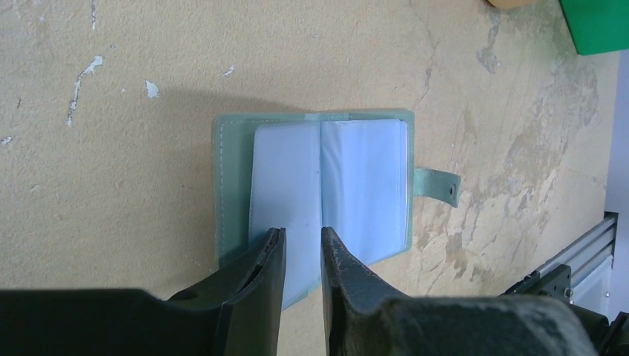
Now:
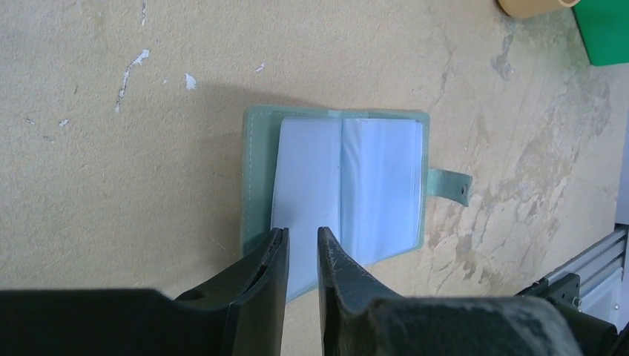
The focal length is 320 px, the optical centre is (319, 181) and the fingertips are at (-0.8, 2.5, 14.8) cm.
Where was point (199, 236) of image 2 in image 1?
[171, 254]
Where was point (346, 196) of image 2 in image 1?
[327, 203]
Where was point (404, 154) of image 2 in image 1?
[388, 155]
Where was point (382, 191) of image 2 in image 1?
[366, 195]
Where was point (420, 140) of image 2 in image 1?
[404, 140]
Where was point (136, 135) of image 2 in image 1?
[93, 150]
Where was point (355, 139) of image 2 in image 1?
[335, 143]
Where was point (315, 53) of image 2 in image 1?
[289, 52]
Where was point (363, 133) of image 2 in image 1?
[344, 137]
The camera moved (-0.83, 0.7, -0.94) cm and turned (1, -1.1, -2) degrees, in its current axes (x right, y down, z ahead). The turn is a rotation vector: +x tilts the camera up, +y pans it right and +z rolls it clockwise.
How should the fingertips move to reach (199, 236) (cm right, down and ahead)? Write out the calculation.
Match in image 1: (171, 254)
Lens distortion: small
Corrected for the turn = (171, 254) rotated by (-1, 1.1, 2) degrees = (175, 254)
Parallax in x = 175 - 199 = -24 px
Pixels from centre = 175 - 319 = -144 px
Depth = (focal length · move right - pixels from centre · move ahead) / parallax = (320 · (-0.83) - (-144) · (-0.94)) / (-24) = (-265.6 - 135.36) / (-24) = -400.96 / (-24) = 16.7 cm
Right of the camera = (x - centre x) · depth / focal length = (199 - 319) · 16.7 / 320 = -6.3 cm
Down from the camera = (y - centre y) · depth / focal length = (236 - 181) · 16.7 / 320 = 2.9 cm
From the fingertips = (right, down, depth) - fingertips = (-6.3, 2.9, 16.7) - (-0.8, 2.5, 14.8) = (-5.5, 0.4, 1.9) cm
Between the fingers? no
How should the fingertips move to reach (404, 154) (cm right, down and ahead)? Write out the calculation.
Match in image 1: (388, 155)
Lens distortion: small
Corrected for the turn = (388, 155) rotated by (-1, 1.1, 2) degrees = (395, 163)
Parallax in x = 395 - 404 = -9 px, too small to triangulate
Depth ≈ 21.4 cm
Right of the camera = (x - centre x) · depth / focal length = (404 - 319) · 21.4 / 320 = 5.7 cm
Down from the camera = (y - centre y) · depth / focal length = (154 - 181) · 21.4 / 320 = -1.8 cm
From the fingertips = (right, down, depth) - fingertips = (5.7, -1.8, 21.4) - (-0.8, 2.5, 14.8) = (6.5, -4.3, 6.6) cm
Between the fingers? no
